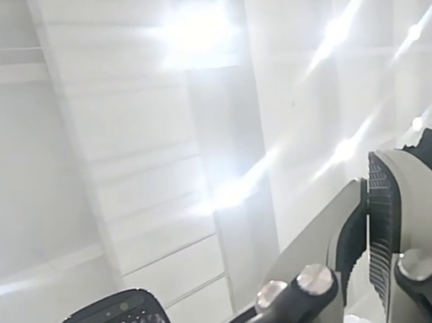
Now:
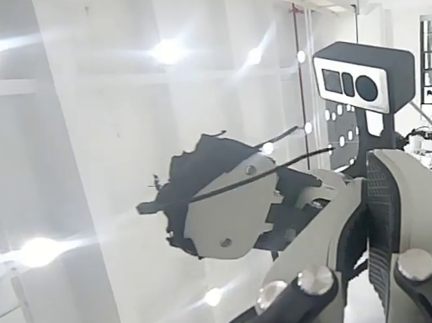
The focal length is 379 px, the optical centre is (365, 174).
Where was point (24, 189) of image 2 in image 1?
[225, 144]
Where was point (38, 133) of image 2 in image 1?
[238, 99]
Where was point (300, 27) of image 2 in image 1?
out of view
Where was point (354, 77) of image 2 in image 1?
out of view
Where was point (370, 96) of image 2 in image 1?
out of view
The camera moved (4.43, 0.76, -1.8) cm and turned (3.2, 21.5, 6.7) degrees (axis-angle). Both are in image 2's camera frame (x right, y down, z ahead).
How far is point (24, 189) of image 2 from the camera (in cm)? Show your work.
In image 1: (225, 144)
Lens distortion: small
Corrected for the turn = (225, 144) rotated by (-3.2, -21.5, -6.7) degrees = (25, 191)
Parallax in y = 191 - 189 = 2 px, too small to triangulate
Depth by eye ≈ 374.7 cm
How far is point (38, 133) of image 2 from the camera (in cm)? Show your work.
In image 1: (238, 99)
Lens distortion: small
Corrected for the turn = (238, 99) rotated by (-3.2, -21.5, -6.7) degrees = (40, 134)
Parallax in x = 40 - 38 = 2 px, too small to triangulate
Depth by eye ≈ 383.2 cm
